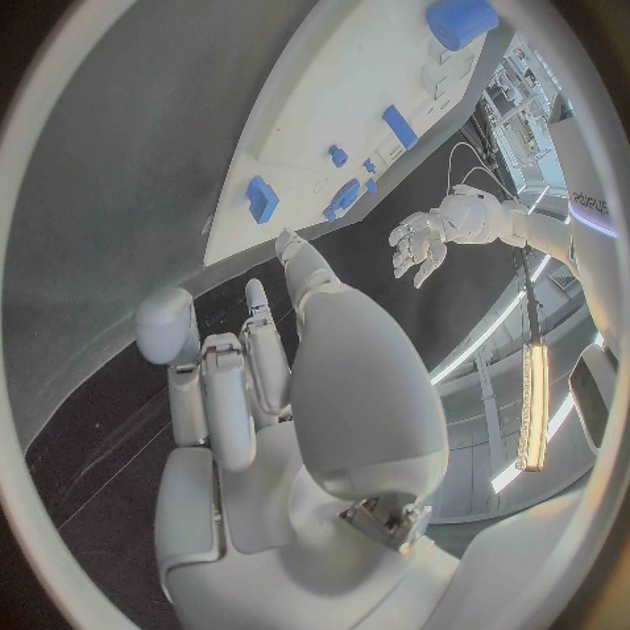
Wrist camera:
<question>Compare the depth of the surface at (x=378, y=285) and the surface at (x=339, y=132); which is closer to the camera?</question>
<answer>surface at (x=339, y=132)</answer>
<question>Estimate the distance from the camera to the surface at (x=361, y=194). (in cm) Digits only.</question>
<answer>40.8</answer>
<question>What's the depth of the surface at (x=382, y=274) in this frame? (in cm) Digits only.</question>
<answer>109.0</answer>
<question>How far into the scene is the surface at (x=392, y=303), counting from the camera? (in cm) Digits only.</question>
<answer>112.0</answer>
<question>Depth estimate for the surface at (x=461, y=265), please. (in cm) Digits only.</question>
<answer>96.6</answer>
